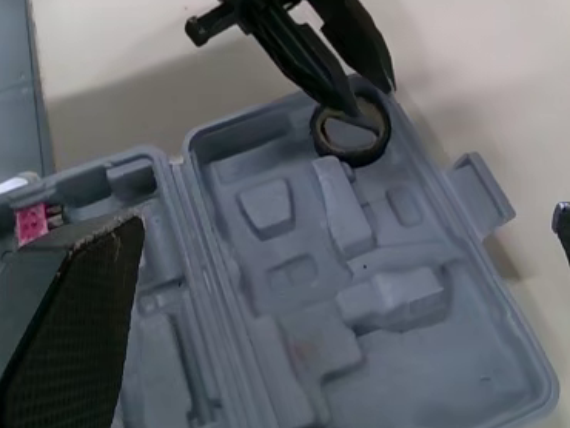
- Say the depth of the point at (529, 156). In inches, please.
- about 12.9 in
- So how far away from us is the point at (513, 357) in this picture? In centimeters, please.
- about 27.0 cm
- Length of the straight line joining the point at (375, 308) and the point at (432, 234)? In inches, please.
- about 1.9 in
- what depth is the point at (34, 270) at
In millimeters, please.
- about 73 mm
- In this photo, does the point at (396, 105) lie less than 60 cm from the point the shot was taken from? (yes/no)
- yes
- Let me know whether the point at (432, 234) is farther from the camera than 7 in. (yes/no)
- yes
